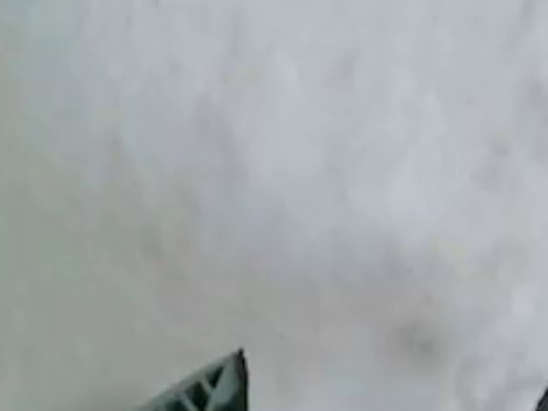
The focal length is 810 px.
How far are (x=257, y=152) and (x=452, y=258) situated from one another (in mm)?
39

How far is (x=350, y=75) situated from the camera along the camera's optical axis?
0.469ft

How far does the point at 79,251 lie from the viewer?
0.148 metres

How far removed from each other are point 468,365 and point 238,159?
0.177ft

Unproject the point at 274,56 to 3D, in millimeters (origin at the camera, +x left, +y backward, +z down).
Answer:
(0, -145, -26)

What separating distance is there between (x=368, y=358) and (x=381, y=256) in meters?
0.018

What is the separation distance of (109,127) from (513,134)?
0.234 ft

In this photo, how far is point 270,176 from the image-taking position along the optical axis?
0.474ft

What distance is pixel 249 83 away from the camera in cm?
14.5

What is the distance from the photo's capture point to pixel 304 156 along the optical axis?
0.144 metres

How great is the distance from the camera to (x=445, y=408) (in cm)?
14.1

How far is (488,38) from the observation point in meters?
0.140

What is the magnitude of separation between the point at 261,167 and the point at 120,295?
0.035 meters

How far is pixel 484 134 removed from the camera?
5.52 inches

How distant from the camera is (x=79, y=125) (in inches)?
5.85

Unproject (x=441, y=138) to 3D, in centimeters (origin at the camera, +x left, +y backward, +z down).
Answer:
(-2.9, -14.1, -1.2)

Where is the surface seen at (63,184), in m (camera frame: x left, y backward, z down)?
(0.039, -0.149, -0.004)

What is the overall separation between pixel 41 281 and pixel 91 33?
46 millimetres
